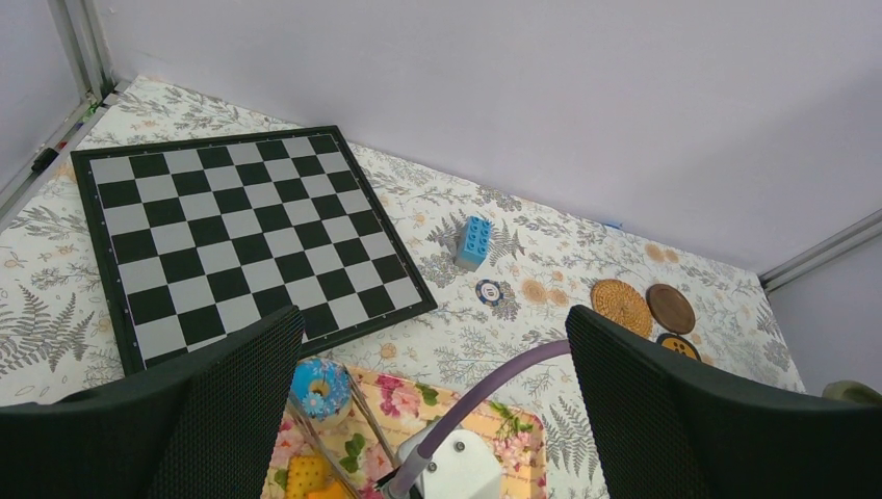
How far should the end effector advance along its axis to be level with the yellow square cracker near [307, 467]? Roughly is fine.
about 0.03m
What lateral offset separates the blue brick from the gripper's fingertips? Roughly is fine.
right 0.04m
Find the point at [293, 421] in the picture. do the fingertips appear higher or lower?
higher
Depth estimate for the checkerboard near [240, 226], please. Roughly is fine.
about 0.51m
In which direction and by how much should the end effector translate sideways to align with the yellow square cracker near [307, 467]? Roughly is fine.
left 0.12m
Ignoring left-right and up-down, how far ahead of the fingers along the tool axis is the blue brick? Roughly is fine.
about 0.30m
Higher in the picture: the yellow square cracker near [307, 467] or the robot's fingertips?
the robot's fingertips
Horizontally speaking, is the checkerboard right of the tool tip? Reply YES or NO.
NO
